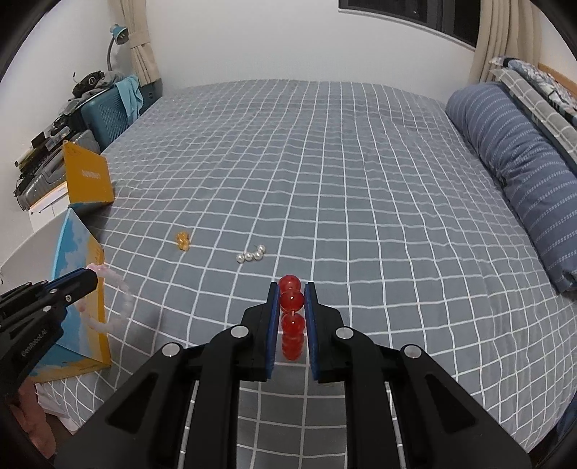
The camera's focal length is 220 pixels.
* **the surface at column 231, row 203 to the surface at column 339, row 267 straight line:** 22.5cm.
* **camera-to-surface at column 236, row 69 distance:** 84.6cm.
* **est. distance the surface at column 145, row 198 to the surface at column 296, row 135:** 42.8cm.
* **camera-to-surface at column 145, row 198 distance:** 42.0cm.
